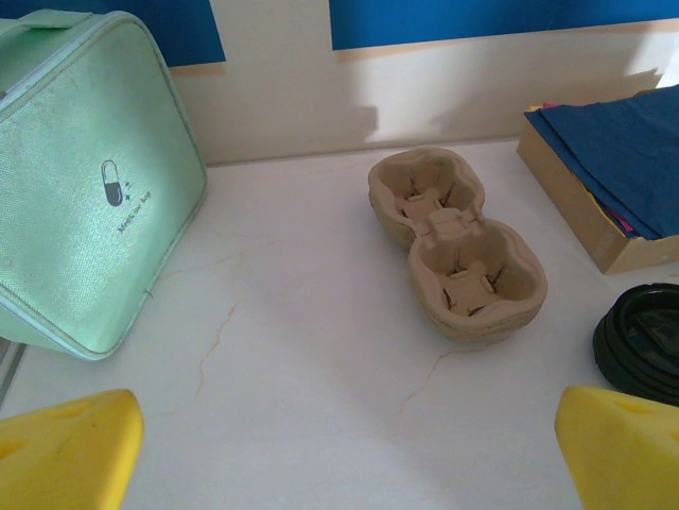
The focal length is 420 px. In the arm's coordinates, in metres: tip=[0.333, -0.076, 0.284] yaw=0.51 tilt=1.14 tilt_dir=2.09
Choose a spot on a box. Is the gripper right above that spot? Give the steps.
Box: at (581, 208)
Spot straight below the gripper: below the image
Error right in the image ~ 0.240 m
Error up in the image ~ 0.276 m
Image right, in the arm's axes = (cos(yaw), sin(yaw)) = (cos(0.51), sin(0.51)) = (0.873, 0.488)
Image up, in the arm's axes = (-sin(yaw), cos(yaw)) = (-0.488, 0.873)
Move = error right * image right + error up * image up = 0.240 * (0.873, 0.488) + 0.276 * (-0.488, 0.873) = (0.075, 0.358) m
Target = tip + move = (0.333, -0.076) + (0.075, 0.358) = (0.408, 0.282) m
Distance to move = sqrt(0.075**2 + 0.358**2) = 0.366 m
Lined up (within 0.02 m)? 0.366 >= 0.02, so no
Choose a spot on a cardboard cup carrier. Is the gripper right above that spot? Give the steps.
Cardboard cup carrier: at (455, 238)
Spot straight below the gripper: below the image
Error right in the image ~ 0.096 m
Error up in the image ~ 0.221 m
Image right, in the arm's axes = (cos(yaw), sin(yaw)) = (cos(0.51), sin(0.51)) = (0.873, 0.488)
Image up, in the arm's axes = (-sin(yaw), cos(yaw)) = (-0.488, 0.873)
Move = error right * image right + error up * image up = 0.096 * (0.873, 0.488) + 0.221 * (-0.488, 0.873) = (-0.024, 0.240) m
Target = tip + move = (0.333, -0.076) + (-0.024, 0.240) = (0.309, 0.164) m
Distance to move = sqrt((-0.024)**2 + 0.240**2) = 0.241 m
Lined up (within 0.02 m)? 0.241 >= 0.02, so no
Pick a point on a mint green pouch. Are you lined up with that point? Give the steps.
Mint green pouch: at (85, 181)
Spot straight below the gripper: below the image
Error right in the image ~ -0.211 m
Error up in the image ~ 0.226 m
Image right, in the arm's axes = (cos(yaw), sin(yaw)) = (cos(0.51), sin(0.51)) = (0.873, 0.488)
Image up, in the arm's axes = (-sin(yaw), cos(yaw)) = (-0.488, 0.873)
Move = error right * image right + error up * image up = -0.211 * (0.873, 0.488) + 0.226 * (-0.488, 0.873) = (-0.294, 0.094) m
Target = tip + move = (0.333, -0.076) + (-0.294, 0.094) = (0.039, 0.018) m
Distance to move = sqrt((-0.294)**2 + 0.094**2) = 0.309 m
Lined up (within 0.02 m)? 0.309 >= 0.02, so no
